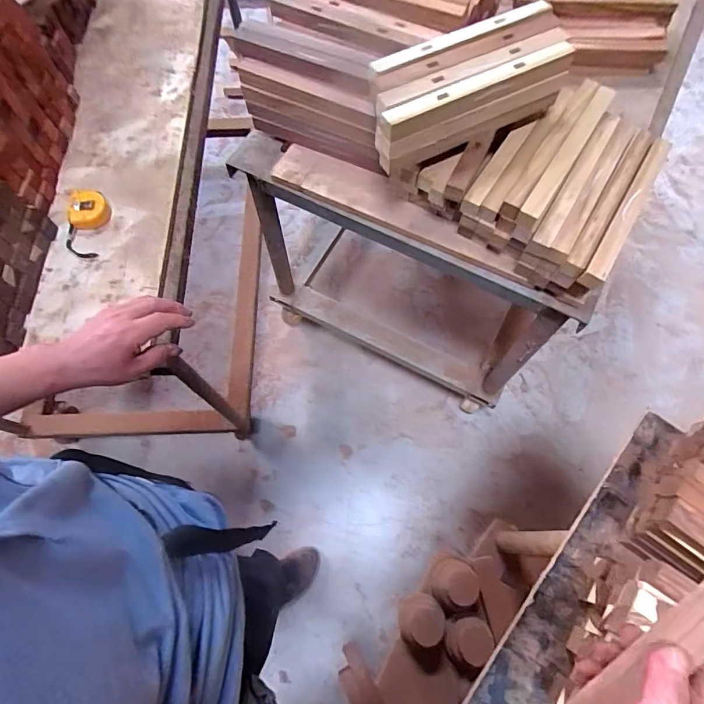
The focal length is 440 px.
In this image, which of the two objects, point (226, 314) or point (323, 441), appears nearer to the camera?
point (323, 441)

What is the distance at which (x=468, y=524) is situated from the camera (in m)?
1.28

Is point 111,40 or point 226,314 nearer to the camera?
point 111,40

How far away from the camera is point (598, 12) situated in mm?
913

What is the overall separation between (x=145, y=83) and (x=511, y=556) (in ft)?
4.29

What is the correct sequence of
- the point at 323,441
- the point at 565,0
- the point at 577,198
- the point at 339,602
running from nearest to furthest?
the point at 577,198, the point at 565,0, the point at 339,602, the point at 323,441

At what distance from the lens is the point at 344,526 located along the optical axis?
1.27 metres

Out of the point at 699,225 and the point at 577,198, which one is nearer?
the point at 577,198

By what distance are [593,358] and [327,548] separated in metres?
1.09

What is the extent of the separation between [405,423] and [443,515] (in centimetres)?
29.1

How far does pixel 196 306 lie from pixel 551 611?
1360 mm

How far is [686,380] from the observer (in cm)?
133.9

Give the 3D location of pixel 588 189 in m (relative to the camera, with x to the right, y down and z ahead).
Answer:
(0.389, -0.268, 0.722)

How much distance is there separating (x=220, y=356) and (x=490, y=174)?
3.431ft

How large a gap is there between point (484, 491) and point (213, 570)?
3.486 ft

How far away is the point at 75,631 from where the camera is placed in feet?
0.80

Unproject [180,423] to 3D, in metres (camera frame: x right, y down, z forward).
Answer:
(-0.469, 0.197, 1.202)

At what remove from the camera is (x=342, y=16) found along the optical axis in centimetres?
76.7

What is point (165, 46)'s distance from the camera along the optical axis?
95.0 cm

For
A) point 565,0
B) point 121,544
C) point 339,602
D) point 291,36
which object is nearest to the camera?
point 121,544

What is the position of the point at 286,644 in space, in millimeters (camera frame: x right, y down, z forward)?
(-172, 767, 1152)

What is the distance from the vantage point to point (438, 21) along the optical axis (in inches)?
31.26

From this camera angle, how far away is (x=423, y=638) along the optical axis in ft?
2.93
